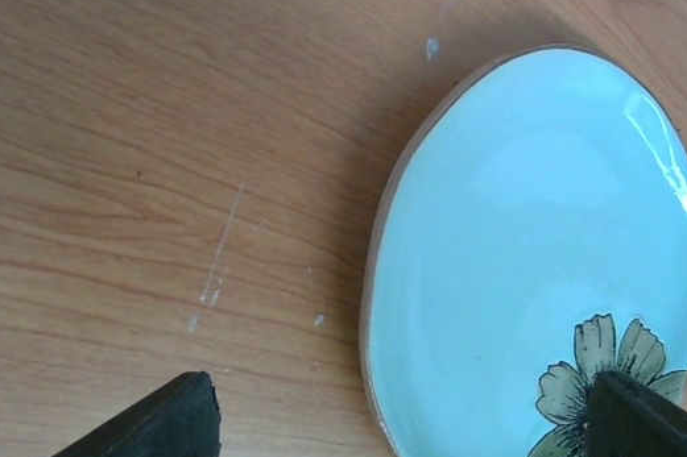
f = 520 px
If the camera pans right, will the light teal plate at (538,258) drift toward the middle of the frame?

yes

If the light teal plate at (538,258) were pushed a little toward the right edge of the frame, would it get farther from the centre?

yes

